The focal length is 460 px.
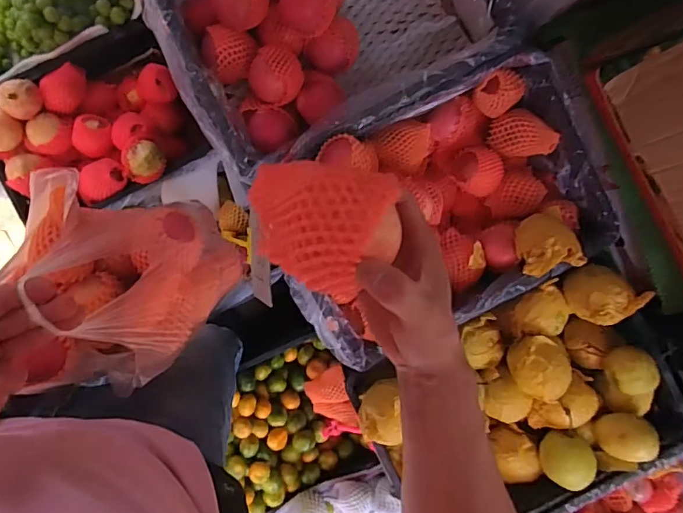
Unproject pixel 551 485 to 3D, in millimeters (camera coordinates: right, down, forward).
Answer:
(335, 372, 836)

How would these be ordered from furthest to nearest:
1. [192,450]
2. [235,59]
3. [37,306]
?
[235,59]
[192,450]
[37,306]

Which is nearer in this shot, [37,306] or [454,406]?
[37,306]

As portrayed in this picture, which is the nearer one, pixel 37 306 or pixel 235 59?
pixel 37 306

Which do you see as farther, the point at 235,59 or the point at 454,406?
the point at 235,59

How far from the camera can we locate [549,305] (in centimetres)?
79.3

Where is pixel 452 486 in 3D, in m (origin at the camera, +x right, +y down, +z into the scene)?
(0.081, 0.174, 0.377)

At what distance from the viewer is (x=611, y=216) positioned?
2.766 feet

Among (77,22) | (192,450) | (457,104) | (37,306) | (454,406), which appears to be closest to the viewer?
(37,306)

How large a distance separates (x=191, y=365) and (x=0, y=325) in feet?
1.202

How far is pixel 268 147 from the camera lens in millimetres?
714

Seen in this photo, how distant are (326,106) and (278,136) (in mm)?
96

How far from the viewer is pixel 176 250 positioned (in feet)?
1.543

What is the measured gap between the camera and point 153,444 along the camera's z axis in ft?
1.353

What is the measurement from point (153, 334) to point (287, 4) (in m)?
0.528

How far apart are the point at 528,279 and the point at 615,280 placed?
13.3cm

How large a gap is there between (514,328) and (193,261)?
0.565 meters

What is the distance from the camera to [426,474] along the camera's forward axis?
386mm

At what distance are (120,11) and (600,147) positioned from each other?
39.72 inches

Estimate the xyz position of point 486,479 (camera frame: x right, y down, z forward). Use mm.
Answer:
(105, 166, 376)

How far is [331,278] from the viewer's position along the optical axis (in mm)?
293

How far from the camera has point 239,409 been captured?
1.026m

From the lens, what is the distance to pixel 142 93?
39.16 inches
